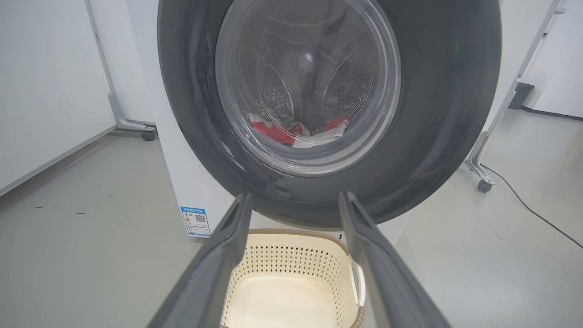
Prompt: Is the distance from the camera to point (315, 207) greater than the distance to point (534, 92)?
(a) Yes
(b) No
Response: (b) No

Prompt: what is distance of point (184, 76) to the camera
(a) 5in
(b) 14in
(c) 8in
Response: (b) 14in

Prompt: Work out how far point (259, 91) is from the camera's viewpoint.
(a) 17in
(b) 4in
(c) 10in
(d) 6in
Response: (a) 17in

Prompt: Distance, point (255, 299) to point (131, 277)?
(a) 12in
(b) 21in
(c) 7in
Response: (a) 12in

